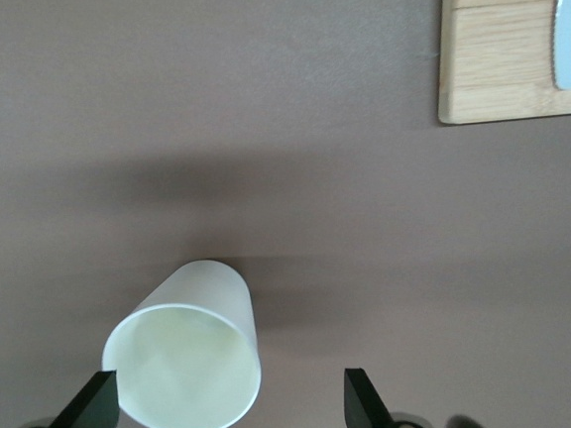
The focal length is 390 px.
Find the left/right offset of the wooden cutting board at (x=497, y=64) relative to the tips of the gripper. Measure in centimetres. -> Roughly 13.7 cm to the right.
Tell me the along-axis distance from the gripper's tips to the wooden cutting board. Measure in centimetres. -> Approx. 5.0 cm.
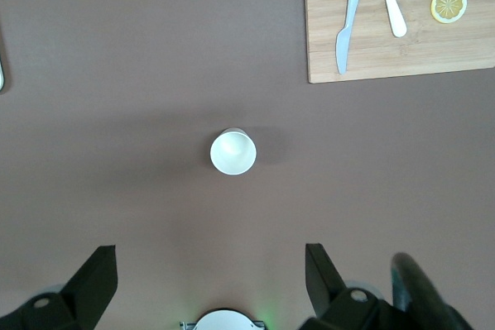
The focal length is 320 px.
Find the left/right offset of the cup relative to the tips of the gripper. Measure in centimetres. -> Roughly 1.6 cm to the right.
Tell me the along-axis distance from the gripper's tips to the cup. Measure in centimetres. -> Approx. 41.4 cm.
